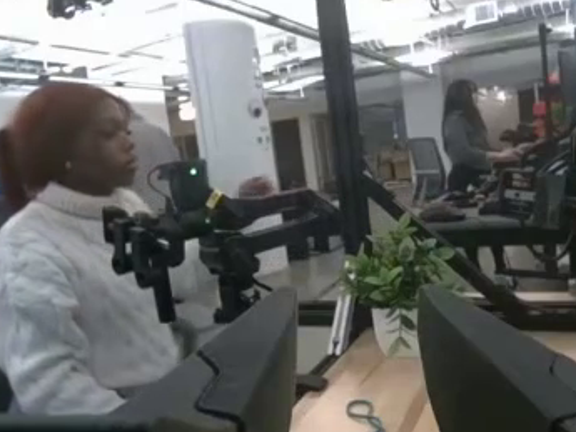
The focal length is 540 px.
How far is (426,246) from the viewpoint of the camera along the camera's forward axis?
697mm

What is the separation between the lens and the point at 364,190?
0.797 meters

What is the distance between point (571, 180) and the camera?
564mm

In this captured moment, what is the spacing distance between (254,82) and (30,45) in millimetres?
2214

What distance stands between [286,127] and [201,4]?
3.995 feet

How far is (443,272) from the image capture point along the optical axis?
68.9 cm

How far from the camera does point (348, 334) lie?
2.489 ft

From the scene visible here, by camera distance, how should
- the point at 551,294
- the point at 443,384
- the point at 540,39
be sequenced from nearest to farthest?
the point at 443,384, the point at 551,294, the point at 540,39

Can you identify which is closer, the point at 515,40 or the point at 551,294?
the point at 551,294

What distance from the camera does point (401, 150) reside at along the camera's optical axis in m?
4.438

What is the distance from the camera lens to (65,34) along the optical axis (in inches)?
178.23

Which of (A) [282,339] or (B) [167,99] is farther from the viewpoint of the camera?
(B) [167,99]

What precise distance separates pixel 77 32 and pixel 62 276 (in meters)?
4.342

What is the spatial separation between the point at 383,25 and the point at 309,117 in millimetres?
980

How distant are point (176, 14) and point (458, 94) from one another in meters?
2.412

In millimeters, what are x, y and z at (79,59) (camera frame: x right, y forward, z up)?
(-1719, 4545, 1297)

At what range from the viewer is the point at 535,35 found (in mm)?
4265

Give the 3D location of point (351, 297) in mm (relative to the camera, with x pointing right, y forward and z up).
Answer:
(89, 759, -114)

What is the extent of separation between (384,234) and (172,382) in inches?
26.28

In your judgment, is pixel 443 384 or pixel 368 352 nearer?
pixel 443 384

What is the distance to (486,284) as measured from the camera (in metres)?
0.741

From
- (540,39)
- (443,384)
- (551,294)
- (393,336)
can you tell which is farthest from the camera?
(540,39)

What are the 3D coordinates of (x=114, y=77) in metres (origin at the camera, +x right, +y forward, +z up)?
(-1.438, 4.570, 1.152)
